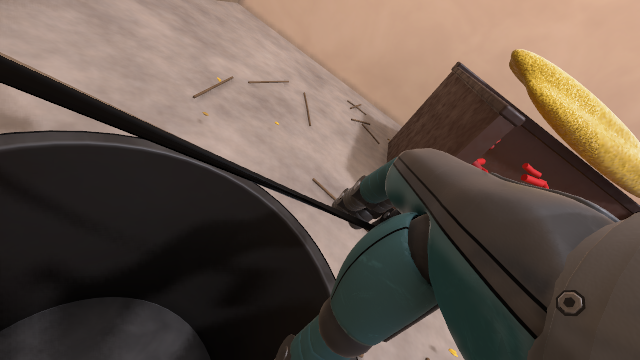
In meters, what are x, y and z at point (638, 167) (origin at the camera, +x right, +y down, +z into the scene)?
(1.443, -0.057, 1.315)

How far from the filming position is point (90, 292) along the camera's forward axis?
1.304 ft

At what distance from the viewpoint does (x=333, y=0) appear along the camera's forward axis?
1845 millimetres

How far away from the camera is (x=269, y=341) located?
0.332 m

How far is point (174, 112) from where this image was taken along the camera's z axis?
806 mm

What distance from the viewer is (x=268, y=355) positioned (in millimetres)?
328

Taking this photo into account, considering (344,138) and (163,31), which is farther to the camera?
(344,138)

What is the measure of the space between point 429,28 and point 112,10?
1.641 metres

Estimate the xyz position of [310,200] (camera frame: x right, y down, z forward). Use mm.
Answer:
(-4, 9, 122)

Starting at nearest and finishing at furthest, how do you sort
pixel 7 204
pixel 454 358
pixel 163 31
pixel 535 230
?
pixel 535 230, pixel 7 204, pixel 454 358, pixel 163 31

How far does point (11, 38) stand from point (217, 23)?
3.172 ft

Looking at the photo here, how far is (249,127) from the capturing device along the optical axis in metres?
0.967

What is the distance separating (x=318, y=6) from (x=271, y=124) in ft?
4.074

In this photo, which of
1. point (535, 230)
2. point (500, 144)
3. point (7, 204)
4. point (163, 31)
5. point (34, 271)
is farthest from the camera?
point (500, 144)

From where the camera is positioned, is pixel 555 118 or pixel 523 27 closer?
pixel 555 118

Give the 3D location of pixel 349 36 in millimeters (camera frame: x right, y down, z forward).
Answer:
(195, -949, 1919)

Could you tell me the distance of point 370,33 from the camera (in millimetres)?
1883

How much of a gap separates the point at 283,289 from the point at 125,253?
210mm

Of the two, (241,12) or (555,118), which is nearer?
(555,118)

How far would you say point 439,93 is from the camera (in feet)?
4.519

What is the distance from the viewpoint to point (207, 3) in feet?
5.326

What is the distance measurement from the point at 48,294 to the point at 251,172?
41.4cm

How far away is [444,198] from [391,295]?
0.032m
